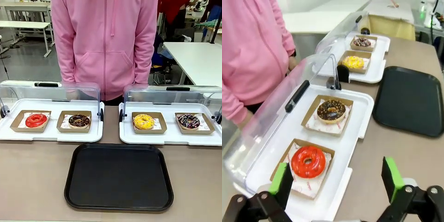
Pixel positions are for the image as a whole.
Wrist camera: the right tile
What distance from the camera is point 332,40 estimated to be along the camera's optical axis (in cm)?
70.7

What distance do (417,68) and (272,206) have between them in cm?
81.9

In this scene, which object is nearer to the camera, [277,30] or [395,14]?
[277,30]

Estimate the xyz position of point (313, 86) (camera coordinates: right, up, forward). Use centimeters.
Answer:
(-7.5, 9.8, 64.8)

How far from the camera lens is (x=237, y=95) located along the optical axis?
556mm

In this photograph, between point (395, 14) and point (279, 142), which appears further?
point (395, 14)

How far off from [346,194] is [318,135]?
0.660 ft

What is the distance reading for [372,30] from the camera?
1136mm

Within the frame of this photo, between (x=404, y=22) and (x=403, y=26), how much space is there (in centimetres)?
3.4

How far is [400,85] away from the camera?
2.091ft

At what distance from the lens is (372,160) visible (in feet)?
1.439

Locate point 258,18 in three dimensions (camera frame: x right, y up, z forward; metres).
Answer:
(-0.249, 0.317, 0.469)

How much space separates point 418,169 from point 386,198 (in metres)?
0.127

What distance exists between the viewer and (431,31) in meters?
1.084

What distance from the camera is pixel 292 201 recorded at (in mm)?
372

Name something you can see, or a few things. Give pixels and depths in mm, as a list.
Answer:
- paper liner [301,183]: 404 mm
- red-glazed donut [308,161]: 428 mm

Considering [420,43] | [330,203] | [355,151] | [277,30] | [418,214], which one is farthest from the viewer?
[420,43]

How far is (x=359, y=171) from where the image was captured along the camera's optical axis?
0.421 metres
